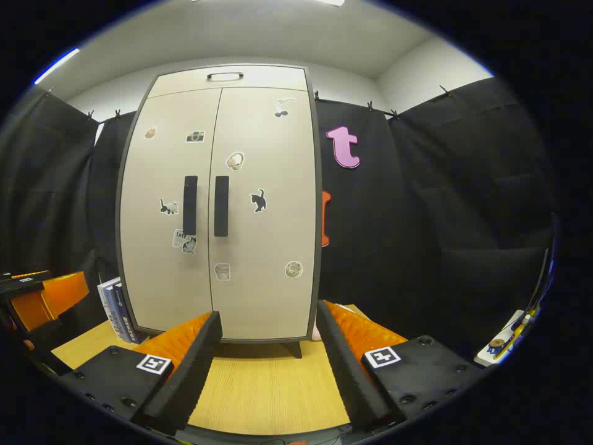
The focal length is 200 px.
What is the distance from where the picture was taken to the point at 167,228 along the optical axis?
411 millimetres

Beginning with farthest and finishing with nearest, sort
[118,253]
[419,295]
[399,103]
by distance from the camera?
1. [399,103]
2. [419,295]
3. [118,253]

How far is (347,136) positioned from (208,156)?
0.831 m

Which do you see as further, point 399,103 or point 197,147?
point 399,103

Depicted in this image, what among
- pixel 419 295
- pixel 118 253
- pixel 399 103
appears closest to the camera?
pixel 118 253

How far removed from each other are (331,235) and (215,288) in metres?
0.642

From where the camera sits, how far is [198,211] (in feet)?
1.403

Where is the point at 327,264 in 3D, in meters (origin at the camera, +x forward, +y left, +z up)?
(0.947, -0.158, -0.234)

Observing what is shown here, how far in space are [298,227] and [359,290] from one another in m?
0.750

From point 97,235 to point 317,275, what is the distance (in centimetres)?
120.6

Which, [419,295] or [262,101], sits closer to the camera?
[262,101]

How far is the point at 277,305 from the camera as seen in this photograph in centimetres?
48.1

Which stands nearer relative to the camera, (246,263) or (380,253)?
(246,263)

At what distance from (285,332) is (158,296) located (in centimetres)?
38.2

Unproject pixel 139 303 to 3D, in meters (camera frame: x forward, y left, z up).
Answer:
(0.383, 0.432, -0.263)

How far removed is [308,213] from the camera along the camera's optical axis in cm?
48.6

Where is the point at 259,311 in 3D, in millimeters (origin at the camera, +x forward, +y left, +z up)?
(471, 90, -268)

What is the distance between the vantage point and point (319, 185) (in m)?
0.487

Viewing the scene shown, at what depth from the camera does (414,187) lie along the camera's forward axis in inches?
36.76

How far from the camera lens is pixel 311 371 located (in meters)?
0.491

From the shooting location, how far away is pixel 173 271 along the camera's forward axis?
417 millimetres

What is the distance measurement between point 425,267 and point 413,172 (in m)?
0.570

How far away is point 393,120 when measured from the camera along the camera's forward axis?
997 mm
